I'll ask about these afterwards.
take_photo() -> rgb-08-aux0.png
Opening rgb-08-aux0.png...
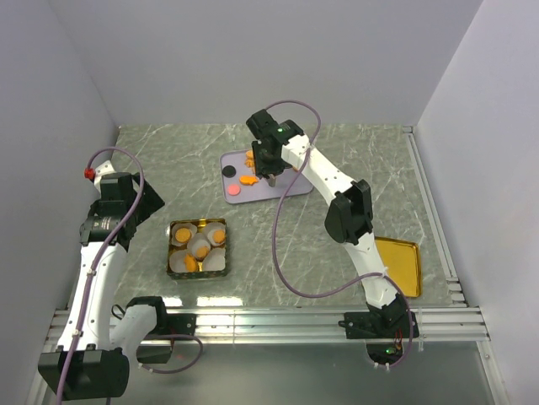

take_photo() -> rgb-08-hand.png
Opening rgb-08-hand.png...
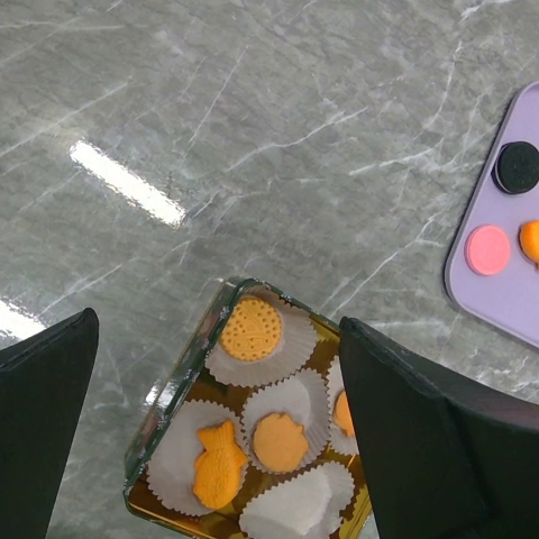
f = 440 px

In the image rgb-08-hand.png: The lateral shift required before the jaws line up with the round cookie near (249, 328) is 0.016 meters to the right.
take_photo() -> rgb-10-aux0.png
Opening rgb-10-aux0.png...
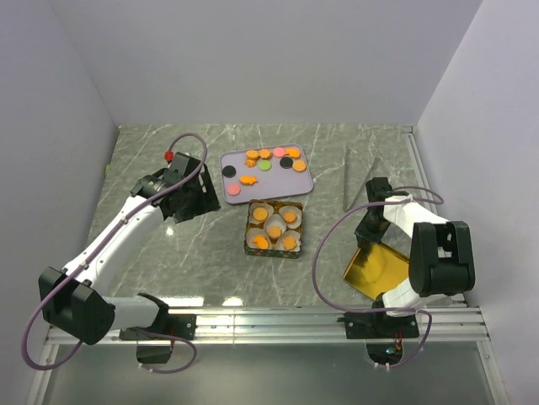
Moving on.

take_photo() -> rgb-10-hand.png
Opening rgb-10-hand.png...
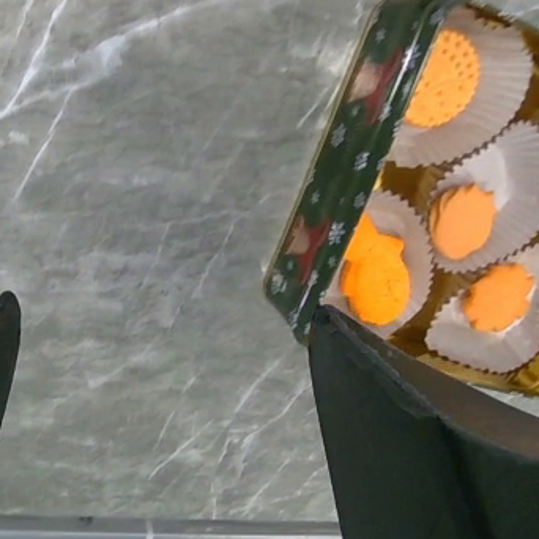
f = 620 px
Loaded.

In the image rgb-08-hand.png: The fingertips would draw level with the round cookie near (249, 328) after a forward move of 0.094 meters.
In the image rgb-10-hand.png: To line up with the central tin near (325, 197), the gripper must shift right.
